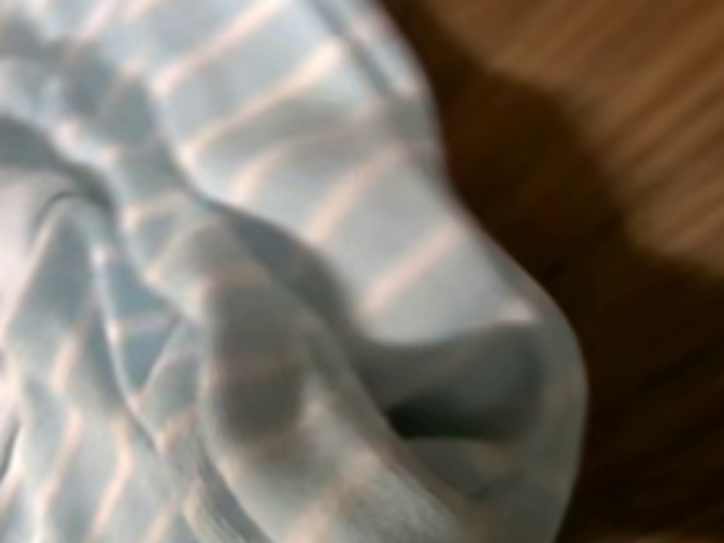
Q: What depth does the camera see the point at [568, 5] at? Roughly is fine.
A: 8 centimeters, roughly.
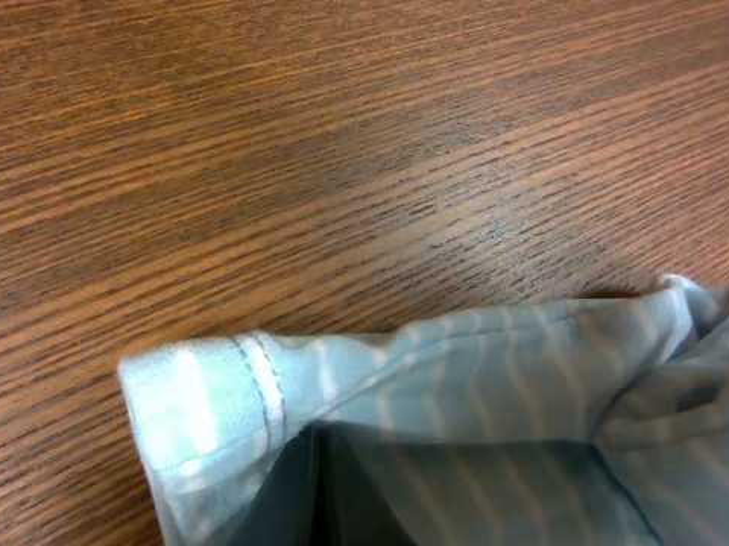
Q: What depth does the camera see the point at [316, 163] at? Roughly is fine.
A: 11 centimeters, roughly.
